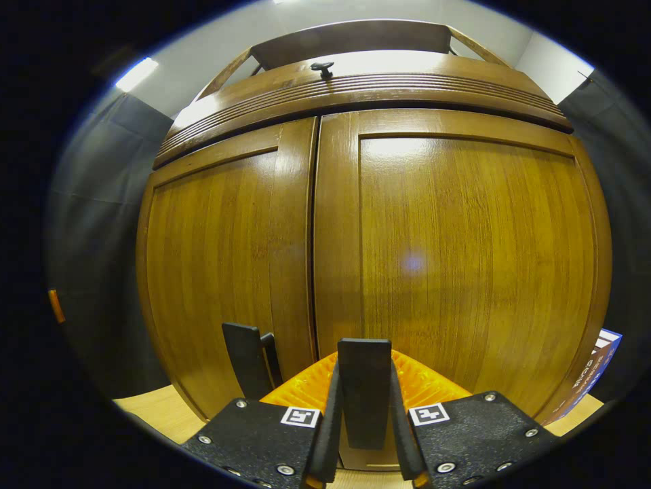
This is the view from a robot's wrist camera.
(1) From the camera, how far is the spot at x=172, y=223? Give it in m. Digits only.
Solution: 0.221
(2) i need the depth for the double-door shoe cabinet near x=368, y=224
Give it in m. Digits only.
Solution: 0.154
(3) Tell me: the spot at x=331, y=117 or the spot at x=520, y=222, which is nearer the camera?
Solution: spot at x=520, y=222
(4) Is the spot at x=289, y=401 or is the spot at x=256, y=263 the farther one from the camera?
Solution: spot at x=256, y=263
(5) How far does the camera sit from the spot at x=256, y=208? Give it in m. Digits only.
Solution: 0.186
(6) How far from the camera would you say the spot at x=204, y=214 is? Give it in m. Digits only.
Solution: 0.205
